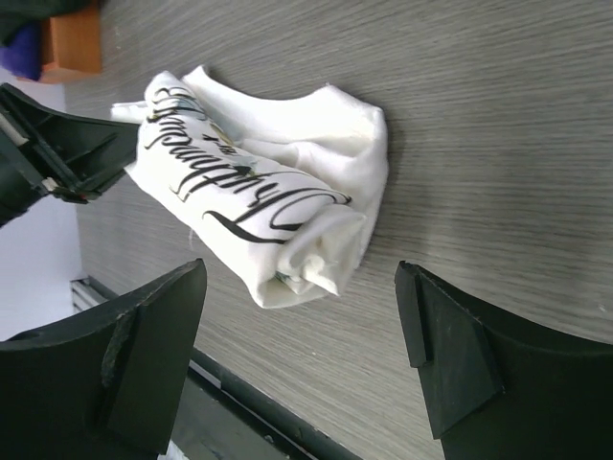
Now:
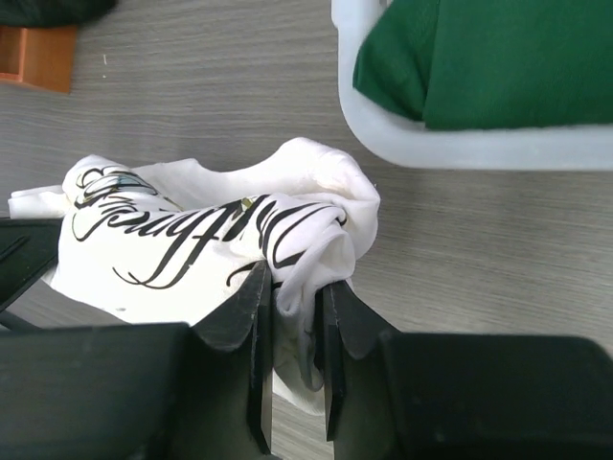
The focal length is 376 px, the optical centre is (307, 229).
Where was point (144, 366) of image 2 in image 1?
on the gripper
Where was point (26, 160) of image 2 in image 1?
hidden
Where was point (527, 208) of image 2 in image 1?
[493, 50]
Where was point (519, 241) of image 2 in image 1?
[487, 100]
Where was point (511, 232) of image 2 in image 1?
[477, 90]
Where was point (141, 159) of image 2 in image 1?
hidden
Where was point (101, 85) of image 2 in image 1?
[118, 57]
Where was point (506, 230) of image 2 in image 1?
[469, 90]
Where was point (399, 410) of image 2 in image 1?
on the gripper
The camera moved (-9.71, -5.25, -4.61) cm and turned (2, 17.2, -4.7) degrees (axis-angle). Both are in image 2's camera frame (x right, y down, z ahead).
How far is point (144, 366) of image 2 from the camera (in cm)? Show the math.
Same point in image 1: it moves with the camera, so can't triangulate
Depth by eye ≈ 3.2 cm
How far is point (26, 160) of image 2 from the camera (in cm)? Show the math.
Same point in image 1: hidden, so can't triangulate
Depth by eye ≈ 47.4 cm
